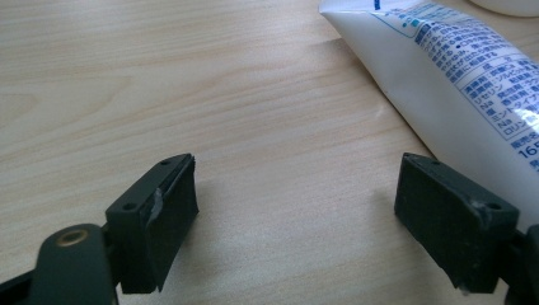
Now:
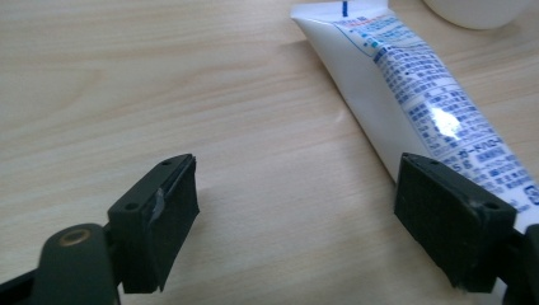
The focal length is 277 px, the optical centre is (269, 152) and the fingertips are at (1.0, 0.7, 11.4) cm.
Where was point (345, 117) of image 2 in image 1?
[385, 111]
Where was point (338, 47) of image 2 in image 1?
[373, 34]
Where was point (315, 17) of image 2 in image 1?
[346, 9]
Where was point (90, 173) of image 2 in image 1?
[115, 173]
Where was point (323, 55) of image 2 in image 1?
[356, 46]
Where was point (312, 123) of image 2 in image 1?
[348, 119]
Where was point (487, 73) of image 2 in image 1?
out of view
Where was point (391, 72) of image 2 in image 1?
[438, 48]
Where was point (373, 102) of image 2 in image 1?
[418, 87]
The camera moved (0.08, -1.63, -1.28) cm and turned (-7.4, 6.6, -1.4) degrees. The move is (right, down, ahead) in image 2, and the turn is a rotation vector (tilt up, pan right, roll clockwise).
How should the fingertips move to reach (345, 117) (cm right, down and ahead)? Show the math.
In image 1: (385, 111)
Lens distortion: small
Without the rotation = (385, 111) rotated by (7.4, -6.6, 1.4) degrees = (353, 78)
Disparity in y = 78 - 117 = -39 px
Pixels from centre = 78 - 152 = -74 px
Depth = (focal length * move down - pixels from centre * move ahead) / disparity = (277 * (-1.63) - (-74) * (-1.28)) / (-39) = (-451.51 - 94.72) / (-39) = -546.23 / (-39) = 14.0 cm
Right of the camera = (x - centre x) * depth / focal length = (345 - 269) * 14.0 / 277 = 3.8 cm
Down from the camera = (y - centre y) * depth / focal length = (117 - 152) * 14.0 / 277 = -1.8 cm
From the fingertips = (right, down, depth) - fingertips = (3.8, -1.8, 14.0) - (1.0, 0.7, 11.4) = (2.8, -2.5, 2.6) cm
Between the fingers? no
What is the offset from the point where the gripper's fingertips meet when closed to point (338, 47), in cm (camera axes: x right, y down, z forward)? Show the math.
In image 1: (373, 34)
Lens distortion: small
Without the rotation = (373, 34) rotated by (7.4, -6.6, 1.4) degrees = (347, -3)
Disparity in y = -3 - 47 = -50 px
Pixels from centre = -3 - 152 = -155 px
Depth = (focal length * move down - pixels from centre * move ahead) / disparity = (277 * (-1.63) - (-155) * (-1.28)) / (-50) = (-451.51 - 198.4) / (-50) = -649.91 / (-50) = 13.0 cm
Right of the camera = (x - centre x) * depth / focal length = (338 - 269) * 13.0 / 277 = 3.2 cm
Down from the camera = (y - centre y) * depth / focal length = (47 - 152) * 13.0 / 277 = -4.9 cm
From the fingertips = (right, down, depth) - fingertips = (3.2, -4.9, 13.0) - (1.0, 0.7, 11.4) = (2.2, -5.6, 1.6) cm
Between the fingers? no
